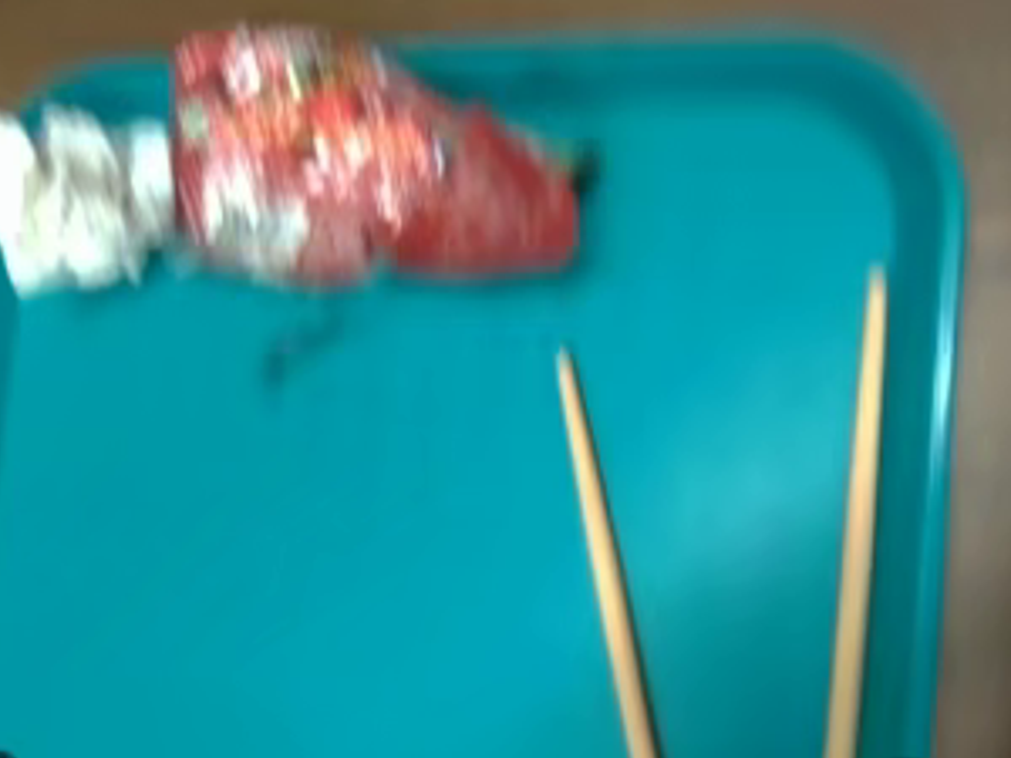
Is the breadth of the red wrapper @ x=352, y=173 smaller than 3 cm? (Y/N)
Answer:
N
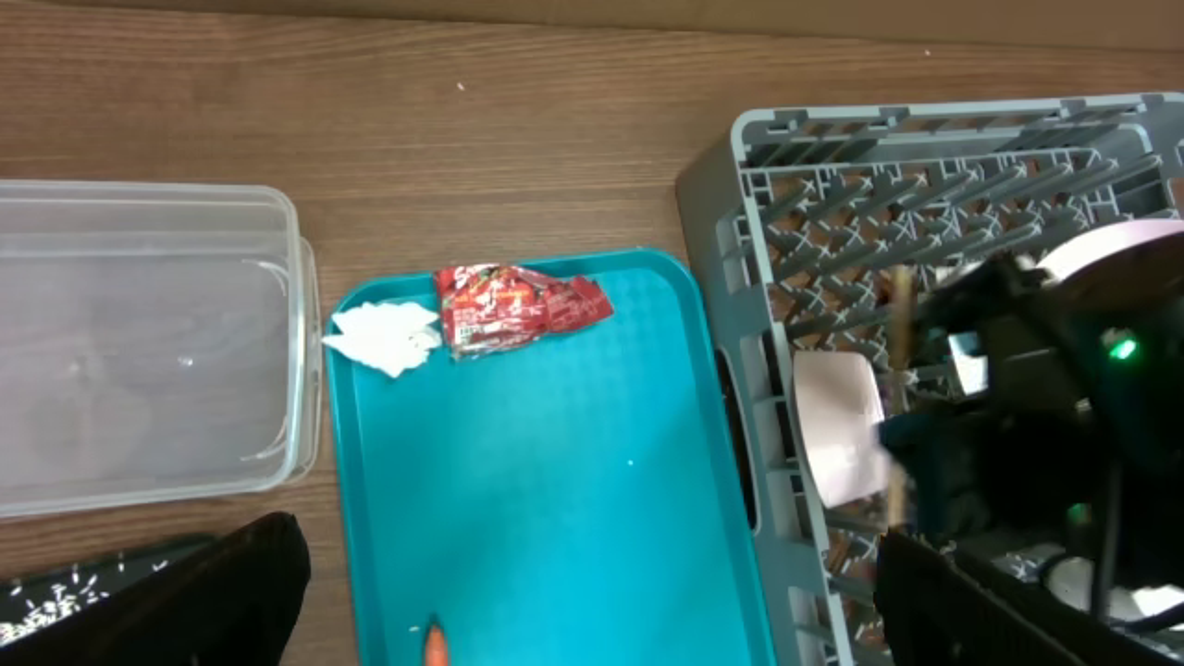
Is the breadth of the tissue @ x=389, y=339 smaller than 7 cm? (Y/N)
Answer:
Y
